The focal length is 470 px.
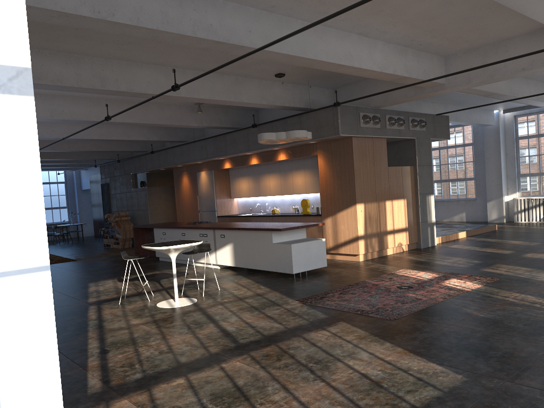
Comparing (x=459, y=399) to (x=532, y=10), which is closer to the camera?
(x=459, y=399)

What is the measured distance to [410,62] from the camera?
27.0 feet

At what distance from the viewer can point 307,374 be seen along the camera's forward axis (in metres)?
4.15

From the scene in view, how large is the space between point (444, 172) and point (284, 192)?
8739mm

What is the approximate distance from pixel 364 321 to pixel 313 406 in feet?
7.44

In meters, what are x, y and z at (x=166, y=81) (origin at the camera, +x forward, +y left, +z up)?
(8.28, 2.21, 2.34)

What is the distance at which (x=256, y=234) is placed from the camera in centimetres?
941

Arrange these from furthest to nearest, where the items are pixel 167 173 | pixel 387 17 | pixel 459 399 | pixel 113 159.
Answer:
pixel 113 159
pixel 167 173
pixel 387 17
pixel 459 399

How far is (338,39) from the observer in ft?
22.9

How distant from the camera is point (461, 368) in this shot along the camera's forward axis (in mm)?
4041

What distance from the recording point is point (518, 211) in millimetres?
16370

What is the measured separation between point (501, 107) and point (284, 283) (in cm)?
1151

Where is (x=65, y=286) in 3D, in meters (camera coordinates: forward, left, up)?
(9.68, 4.67, -1.49)

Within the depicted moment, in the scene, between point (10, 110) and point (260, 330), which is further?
point (260, 330)

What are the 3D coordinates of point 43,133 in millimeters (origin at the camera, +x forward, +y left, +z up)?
(12243, 6475, 2100)

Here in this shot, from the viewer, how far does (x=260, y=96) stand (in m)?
9.67

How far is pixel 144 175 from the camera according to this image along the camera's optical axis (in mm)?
16984

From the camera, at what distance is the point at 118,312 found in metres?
7.03

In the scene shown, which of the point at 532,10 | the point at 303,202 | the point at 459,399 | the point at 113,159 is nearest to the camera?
the point at 459,399

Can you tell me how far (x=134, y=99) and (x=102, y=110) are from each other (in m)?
0.75

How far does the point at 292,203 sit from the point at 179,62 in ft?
18.5

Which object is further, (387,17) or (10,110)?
(387,17)

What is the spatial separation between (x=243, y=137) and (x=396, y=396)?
942cm
